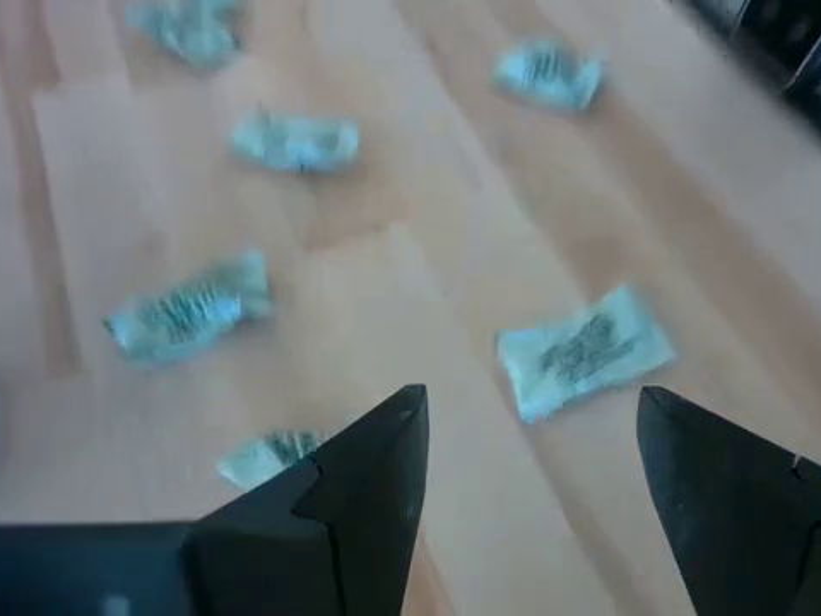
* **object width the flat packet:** 3 cm
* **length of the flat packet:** 6 cm
